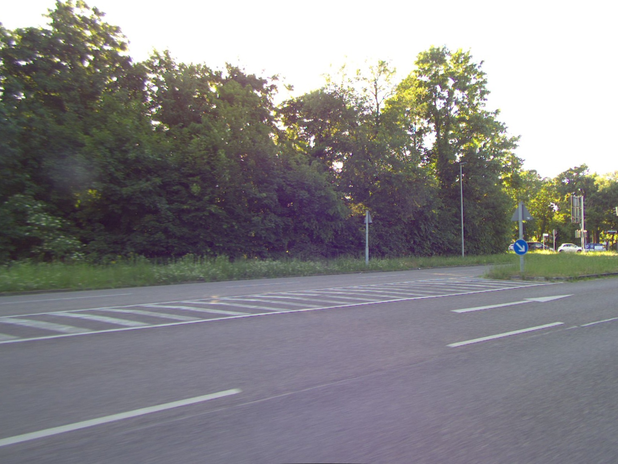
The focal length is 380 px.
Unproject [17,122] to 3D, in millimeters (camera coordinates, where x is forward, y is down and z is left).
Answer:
(21364, -5690, 15735)

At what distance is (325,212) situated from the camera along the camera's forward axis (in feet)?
88.2

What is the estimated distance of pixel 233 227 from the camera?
23276 millimetres

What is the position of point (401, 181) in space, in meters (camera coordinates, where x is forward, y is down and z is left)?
(29.62, -3.85, -7.33)

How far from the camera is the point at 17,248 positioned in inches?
801

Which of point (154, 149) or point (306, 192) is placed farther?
point (306, 192)

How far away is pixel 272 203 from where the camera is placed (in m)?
23.9

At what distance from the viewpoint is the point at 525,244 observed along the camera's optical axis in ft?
46.1

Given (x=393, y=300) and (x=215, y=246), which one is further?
(x=215, y=246)

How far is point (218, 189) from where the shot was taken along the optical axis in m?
22.0

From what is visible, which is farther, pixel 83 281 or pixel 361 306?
pixel 83 281

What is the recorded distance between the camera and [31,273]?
575 inches

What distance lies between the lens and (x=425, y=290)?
10478 mm

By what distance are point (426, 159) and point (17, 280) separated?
36968mm

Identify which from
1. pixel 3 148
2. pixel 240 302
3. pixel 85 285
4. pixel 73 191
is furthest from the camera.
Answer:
pixel 73 191

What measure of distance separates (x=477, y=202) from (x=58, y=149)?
3534 centimetres

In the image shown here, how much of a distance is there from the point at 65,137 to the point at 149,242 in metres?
7.98

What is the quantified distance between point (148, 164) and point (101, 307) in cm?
1461

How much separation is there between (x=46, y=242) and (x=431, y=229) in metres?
27.9

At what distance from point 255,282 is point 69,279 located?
272 inches

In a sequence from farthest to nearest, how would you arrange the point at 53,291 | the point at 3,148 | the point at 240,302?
the point at 3,148
the point at 53,291
the point at 240,302

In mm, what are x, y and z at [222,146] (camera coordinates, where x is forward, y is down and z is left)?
(23168, -4931, 5160)

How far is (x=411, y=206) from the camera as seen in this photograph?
2925cm
